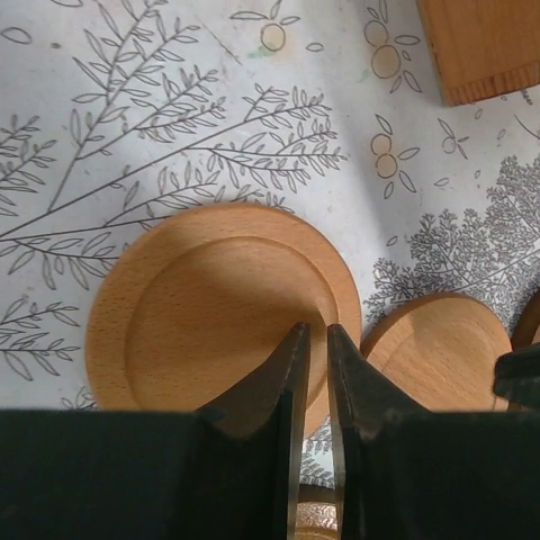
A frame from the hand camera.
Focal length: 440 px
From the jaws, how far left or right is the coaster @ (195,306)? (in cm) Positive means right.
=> -3.6
